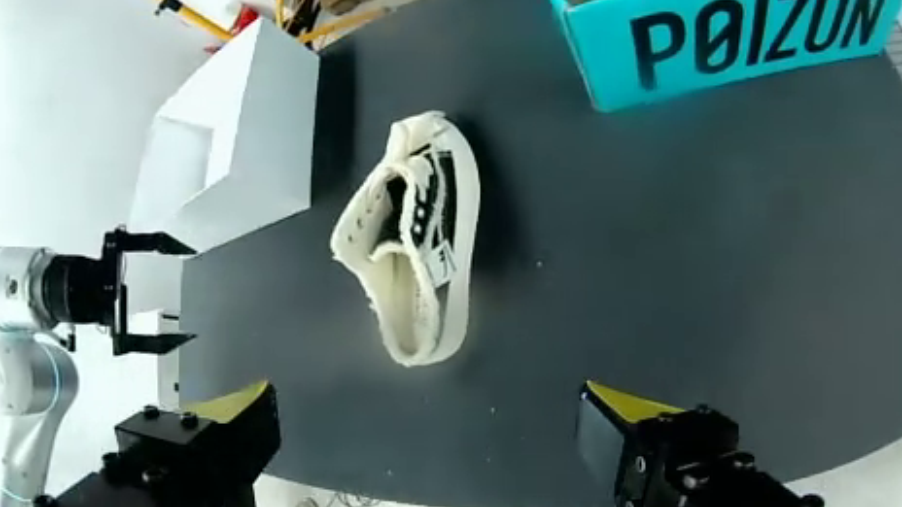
Input: Find the true width of the shoe at (x=420, y=232). (in centimeters)
Output: about 13.3 cm
Input: Please tell me how long the shoe at (x=420, y=232) is. (in centimeters)
Output: about 24.2 cm
Input: What is the distance between the camera and the shoe at (x=420, y=232)? (in centimeters)
Output: about 35.0 cm
